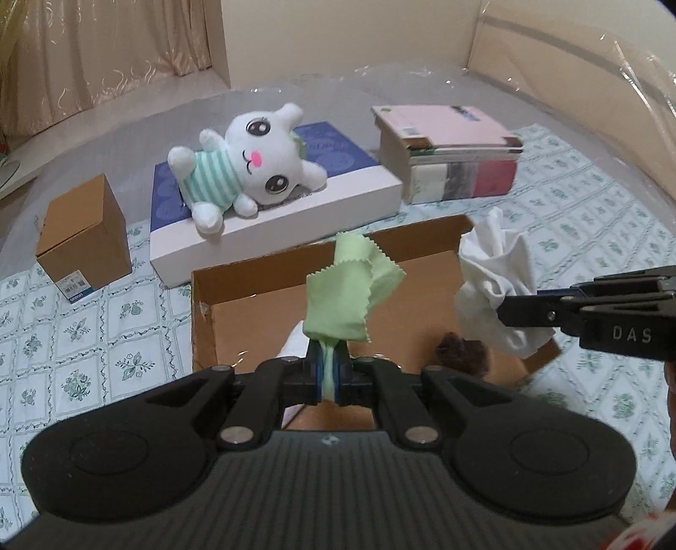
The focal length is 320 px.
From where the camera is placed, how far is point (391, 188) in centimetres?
42.8

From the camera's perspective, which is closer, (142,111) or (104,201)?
(104,201)

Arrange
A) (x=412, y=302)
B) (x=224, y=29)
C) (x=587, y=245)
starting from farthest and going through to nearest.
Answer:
(x=224, y=29), (x=587, y=245), (x=412, y=302)

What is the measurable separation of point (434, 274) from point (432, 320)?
0.229 feet

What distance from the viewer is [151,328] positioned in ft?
1.111

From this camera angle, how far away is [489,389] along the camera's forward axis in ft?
0.256

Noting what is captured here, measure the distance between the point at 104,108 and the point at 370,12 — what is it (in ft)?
4.335

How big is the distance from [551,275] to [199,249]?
487 millimetres

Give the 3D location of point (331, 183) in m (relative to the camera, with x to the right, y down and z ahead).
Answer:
(0.003, -0.118, 0.431)

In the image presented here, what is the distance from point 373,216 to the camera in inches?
17.56

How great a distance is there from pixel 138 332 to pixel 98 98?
5.637ft

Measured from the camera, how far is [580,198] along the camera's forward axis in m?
0.528

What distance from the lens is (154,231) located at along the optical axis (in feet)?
1.234

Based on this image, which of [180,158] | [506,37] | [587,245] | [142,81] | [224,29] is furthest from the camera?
[142,81]

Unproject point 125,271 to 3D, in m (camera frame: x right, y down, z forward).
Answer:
(-0.299, 0.005, 0.393)

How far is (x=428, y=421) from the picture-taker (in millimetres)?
65

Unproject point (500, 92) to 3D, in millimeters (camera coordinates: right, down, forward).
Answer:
(725, -744, 1043)

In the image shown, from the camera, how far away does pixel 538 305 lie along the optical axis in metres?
0.166

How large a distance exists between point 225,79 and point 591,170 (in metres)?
1.316

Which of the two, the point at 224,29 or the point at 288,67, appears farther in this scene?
the point at 288,67

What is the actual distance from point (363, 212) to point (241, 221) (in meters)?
0.167

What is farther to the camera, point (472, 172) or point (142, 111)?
point (142, 111)

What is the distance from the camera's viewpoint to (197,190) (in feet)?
1.124
